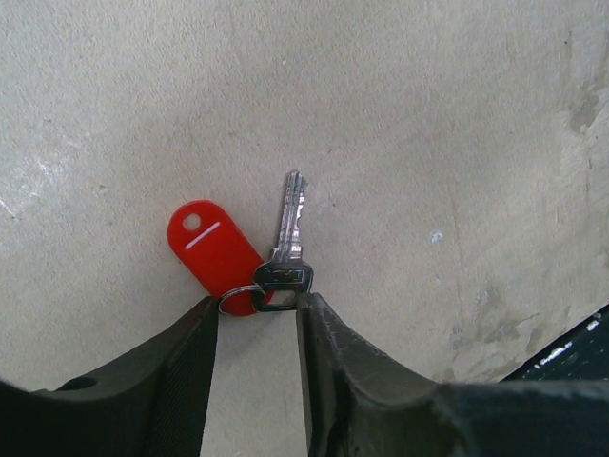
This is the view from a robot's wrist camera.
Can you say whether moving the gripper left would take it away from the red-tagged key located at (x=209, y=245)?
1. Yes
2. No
2.
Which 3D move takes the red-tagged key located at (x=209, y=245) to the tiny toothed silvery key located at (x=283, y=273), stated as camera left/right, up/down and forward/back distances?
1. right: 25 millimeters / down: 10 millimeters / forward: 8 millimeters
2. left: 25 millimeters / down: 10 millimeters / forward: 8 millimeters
1.
